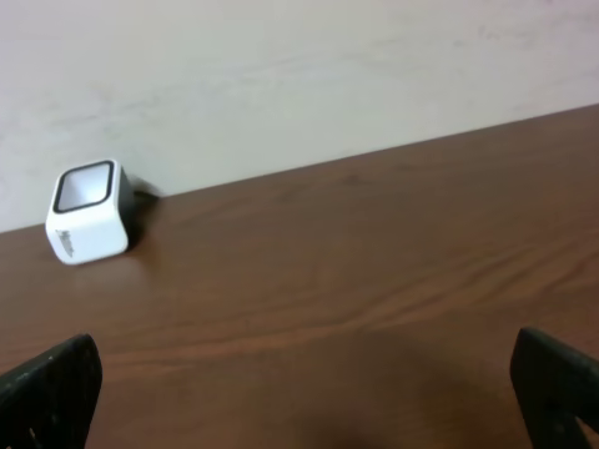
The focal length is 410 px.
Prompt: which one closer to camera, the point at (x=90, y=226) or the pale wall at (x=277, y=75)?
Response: The point at (x=90, y=226)

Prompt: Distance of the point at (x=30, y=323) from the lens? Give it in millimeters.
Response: 407 mm

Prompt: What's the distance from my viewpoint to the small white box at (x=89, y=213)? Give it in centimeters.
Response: 47.2 cm

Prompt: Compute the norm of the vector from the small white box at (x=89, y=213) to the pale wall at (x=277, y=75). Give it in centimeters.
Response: 29.4 cm

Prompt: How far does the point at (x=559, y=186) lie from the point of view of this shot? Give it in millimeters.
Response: 427 mm

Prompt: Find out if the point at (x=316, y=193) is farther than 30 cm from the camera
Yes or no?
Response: Yes

